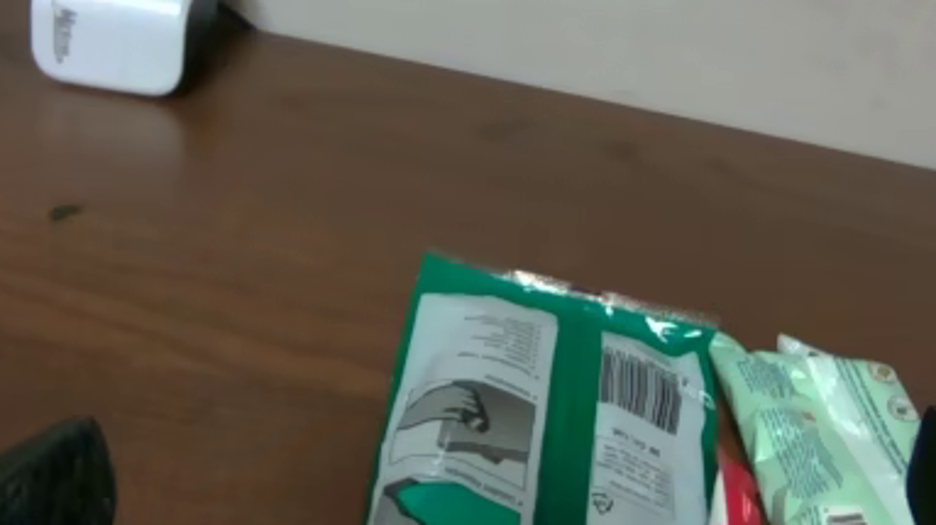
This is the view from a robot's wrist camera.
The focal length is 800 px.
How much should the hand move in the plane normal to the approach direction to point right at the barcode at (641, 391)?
right by 5.8 cm / down by 13.8 cm
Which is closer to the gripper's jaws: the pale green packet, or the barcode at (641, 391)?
the barcode
